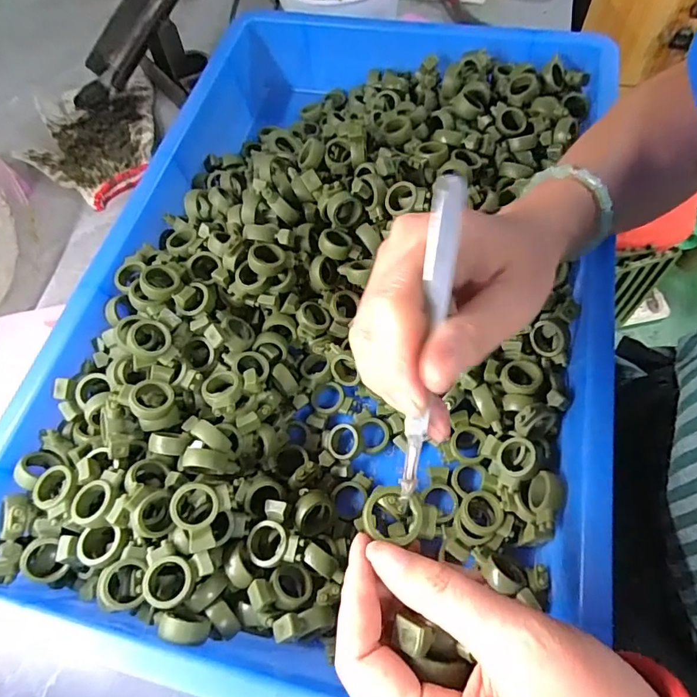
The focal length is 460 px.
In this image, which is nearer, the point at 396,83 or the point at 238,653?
the point at 238,653

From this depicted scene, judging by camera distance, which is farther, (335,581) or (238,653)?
(335,581)

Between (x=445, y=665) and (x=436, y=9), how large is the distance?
733mm

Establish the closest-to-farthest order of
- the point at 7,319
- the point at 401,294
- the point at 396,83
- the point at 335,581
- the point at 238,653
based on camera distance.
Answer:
the point at 401,294
the point at 238,653
the point at 335,581
the point at 7,319
the point at 396,83

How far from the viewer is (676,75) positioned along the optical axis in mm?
297

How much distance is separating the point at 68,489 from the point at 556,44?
1.779ft

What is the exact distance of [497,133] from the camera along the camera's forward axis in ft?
1.335

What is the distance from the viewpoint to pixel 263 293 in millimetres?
352

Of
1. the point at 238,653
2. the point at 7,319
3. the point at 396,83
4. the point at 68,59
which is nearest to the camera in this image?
the point at 238,653

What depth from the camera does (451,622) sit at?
6.80 inches

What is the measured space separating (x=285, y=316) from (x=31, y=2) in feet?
2.437

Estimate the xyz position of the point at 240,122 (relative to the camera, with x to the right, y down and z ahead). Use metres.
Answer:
(-0.121, -0.255, 0.537)

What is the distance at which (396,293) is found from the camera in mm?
171

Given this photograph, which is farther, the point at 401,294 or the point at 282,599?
the point at 282,599

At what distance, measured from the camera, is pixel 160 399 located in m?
0.321

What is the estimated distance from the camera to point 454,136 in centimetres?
38.0

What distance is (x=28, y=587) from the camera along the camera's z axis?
0.279 metres

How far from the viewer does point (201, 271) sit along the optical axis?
0.371 meters

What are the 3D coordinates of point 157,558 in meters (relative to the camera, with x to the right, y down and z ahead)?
(-0.107, 0.119, 0.264)

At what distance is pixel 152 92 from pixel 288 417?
46.6 centimetres

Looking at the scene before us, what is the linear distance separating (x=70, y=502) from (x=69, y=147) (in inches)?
17.02

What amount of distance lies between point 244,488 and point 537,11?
69.7cm

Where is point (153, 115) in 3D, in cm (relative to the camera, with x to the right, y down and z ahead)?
(-22.3, -26.6, 54.7)
